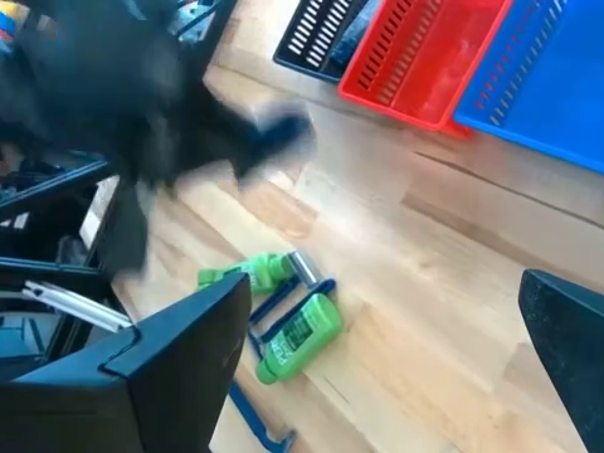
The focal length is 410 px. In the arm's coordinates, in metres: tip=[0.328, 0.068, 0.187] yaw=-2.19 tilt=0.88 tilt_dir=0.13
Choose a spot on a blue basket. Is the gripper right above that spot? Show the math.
Blue basket: at (587, 67)
Where the gripper would land: (571, 314)
Error right in the picture ~ 0.028 m
Error up in the picture ~ 0.165 m
Picture right, in the arm's axes = (cos(yaw), sin(yaw)) = (cos(-2.19), sin(-2.19)) = (-0.580, -0.814)
Picture up, in the arm's axes = (-sin(yaw), cos(yaw)) = (0.814, -0.580)
Move = error right * picture right + error up * picture up = 0.028 * (-0.580, -0.814) + 0.165 * (0.814, -0.580) = (0.118, -0.118) m
New position = tip + move = (0.328, 0.068) + (0.118, -0.118) = (0.446, -0.050) m
Distance to move = sqrt(0.118**2 + (-0.118)**2) = 0.167 m
Lined up (within 0.02 m)? 0.167 >= 0.02, so no
